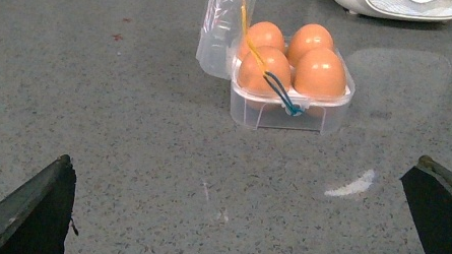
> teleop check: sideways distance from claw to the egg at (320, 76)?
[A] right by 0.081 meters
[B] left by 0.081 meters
[A] right by 0.081 meters
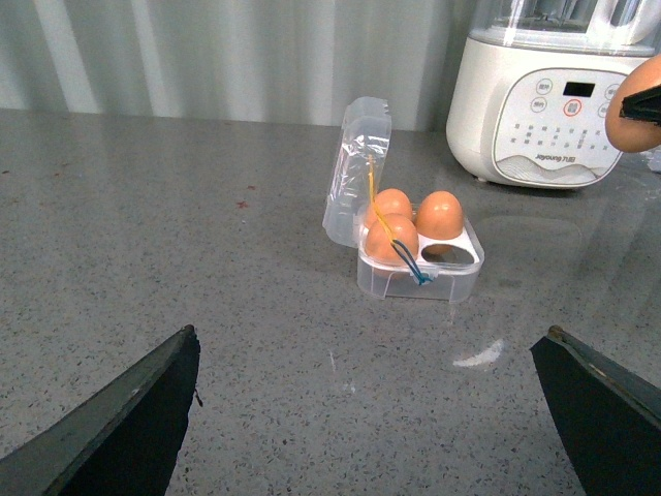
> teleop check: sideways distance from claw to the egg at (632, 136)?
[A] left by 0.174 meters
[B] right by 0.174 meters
[B] right by 0.174 meters
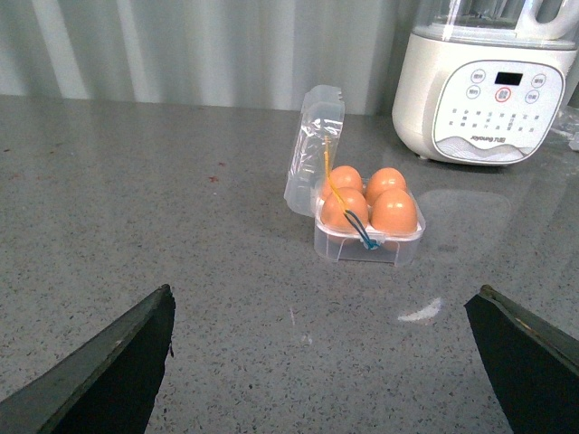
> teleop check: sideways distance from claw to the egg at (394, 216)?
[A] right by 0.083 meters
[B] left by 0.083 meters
[A] right by 0.083 meters
